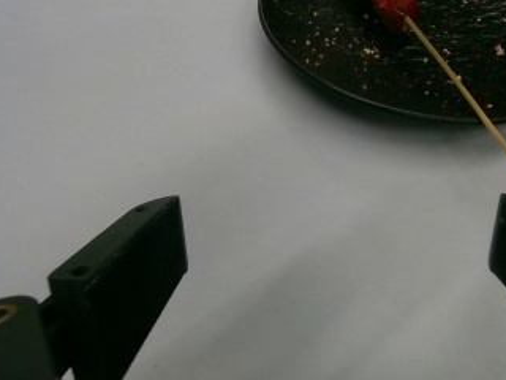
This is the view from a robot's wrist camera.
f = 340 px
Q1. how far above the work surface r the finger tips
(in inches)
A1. 1.6 in

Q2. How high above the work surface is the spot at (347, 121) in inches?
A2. 0.0 in

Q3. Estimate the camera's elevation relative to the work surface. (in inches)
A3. 5.5 in

